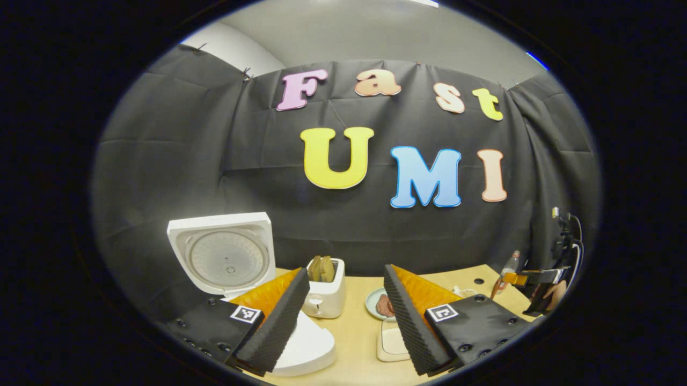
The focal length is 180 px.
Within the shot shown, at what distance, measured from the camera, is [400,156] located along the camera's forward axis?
0.738m

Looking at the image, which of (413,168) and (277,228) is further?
(277,228)

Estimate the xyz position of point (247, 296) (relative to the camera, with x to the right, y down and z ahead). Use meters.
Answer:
(-0.066, 0.078, 0.084)

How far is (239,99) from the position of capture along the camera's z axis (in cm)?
84.5

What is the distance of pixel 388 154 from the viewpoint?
2.493 feet

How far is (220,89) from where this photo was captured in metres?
0.670

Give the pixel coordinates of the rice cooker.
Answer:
[300, 343]

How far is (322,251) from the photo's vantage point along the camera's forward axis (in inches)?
33.21

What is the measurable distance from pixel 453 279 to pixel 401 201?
1.734 ft

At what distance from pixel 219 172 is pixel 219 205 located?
0.212 meters

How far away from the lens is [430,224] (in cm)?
74.2

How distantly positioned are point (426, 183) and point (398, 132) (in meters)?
0.307

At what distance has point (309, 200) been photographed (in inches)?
32.53

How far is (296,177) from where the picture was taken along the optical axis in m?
0.824

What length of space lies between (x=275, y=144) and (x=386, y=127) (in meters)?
0.583

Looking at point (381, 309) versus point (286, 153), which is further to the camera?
point (286, 153)

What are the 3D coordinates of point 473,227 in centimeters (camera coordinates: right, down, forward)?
(66.7, 18.8, 68.3)

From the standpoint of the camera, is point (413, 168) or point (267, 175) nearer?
point (413, 168)
